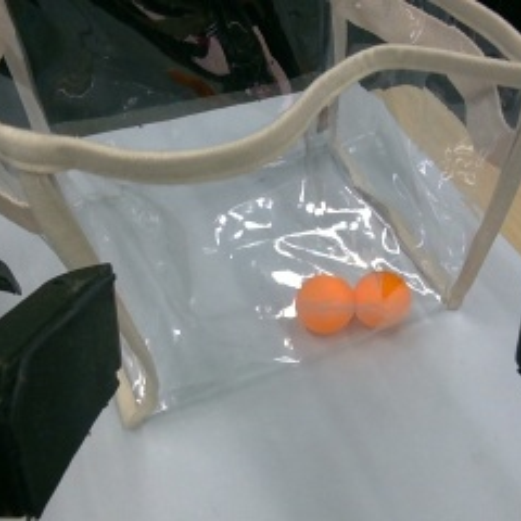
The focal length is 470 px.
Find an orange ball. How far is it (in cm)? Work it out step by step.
Pixel: (326, 294)
Endpoints: (324, 276), (324, 333)
Apparent size = 333 - 276 = 57 px
True size ≈ 3.9 cm
Distance = focal length × true size / apparent size = 470 × 3.9 / 57 = 32.2 cm
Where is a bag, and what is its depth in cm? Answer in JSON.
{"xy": [237, 146], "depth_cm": 13.1}
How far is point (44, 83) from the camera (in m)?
0.319
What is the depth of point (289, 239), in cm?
38.3
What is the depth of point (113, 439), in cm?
27.9
